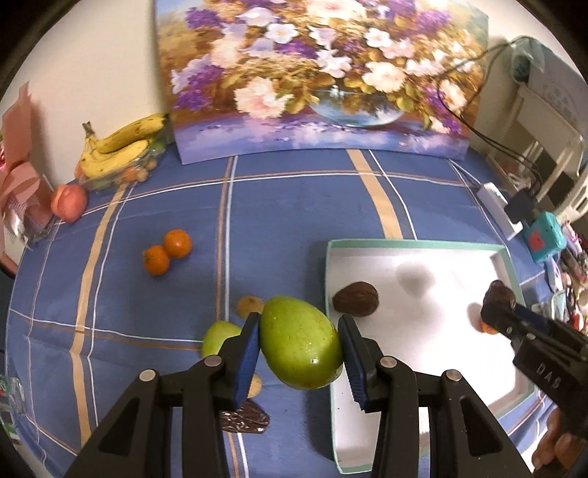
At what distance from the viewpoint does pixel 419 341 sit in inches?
8.07

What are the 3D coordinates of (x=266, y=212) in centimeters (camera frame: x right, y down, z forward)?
(-3.8, -5.8, 27.8)

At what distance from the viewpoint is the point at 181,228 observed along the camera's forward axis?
0.875 ft

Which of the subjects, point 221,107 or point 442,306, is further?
point 221,107

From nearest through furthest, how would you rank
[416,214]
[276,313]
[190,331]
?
1. [276,313]
2. [190,331]
3. [416,214]

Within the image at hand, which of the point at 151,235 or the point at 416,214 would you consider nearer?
the point at 151,235

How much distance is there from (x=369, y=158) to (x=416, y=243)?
0.19 m

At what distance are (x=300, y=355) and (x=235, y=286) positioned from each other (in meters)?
0.16

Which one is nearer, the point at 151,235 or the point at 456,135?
the point at 151,235

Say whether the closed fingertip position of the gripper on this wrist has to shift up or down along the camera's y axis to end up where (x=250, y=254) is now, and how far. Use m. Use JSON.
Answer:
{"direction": "up", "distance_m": 0.039}

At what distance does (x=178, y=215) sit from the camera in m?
0.28

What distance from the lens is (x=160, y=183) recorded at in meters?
0.31

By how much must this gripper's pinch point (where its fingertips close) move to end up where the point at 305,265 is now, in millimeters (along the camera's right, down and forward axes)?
(9, -27, 116)

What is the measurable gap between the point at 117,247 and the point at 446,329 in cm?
44.5

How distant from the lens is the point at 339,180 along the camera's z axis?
31.0cm

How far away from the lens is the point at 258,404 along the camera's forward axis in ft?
0.58

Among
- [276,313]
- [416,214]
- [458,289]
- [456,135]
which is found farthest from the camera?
[456,135]

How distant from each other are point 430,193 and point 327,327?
326mm

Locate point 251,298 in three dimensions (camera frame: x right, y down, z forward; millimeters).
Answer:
(-44, 38, 211)

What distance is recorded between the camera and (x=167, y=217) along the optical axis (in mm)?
275

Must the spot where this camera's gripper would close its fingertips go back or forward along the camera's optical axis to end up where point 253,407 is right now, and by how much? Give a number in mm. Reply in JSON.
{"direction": "forward", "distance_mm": 32}

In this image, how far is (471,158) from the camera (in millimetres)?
401

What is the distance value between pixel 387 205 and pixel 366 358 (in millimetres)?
257

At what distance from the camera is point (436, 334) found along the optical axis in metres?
0.21

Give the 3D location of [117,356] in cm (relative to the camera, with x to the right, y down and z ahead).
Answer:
(-21.2, 11.5, 18.3)

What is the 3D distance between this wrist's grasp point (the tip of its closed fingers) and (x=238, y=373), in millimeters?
65

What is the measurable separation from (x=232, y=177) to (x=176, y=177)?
10.4 cm
